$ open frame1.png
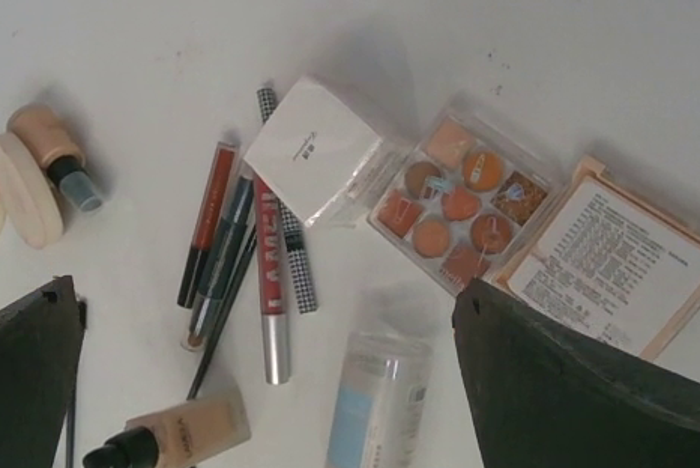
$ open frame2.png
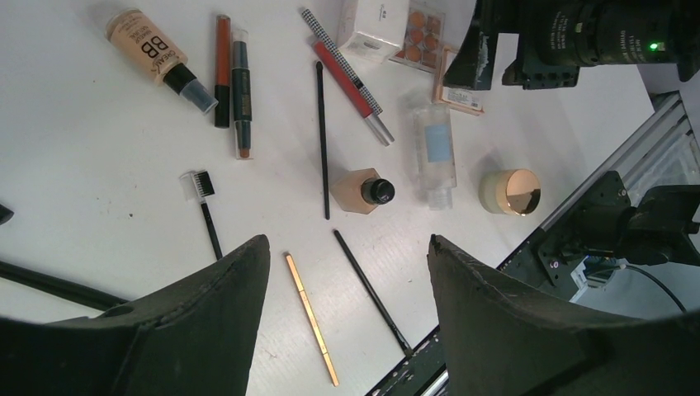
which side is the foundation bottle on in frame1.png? left
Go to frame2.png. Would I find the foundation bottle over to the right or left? left
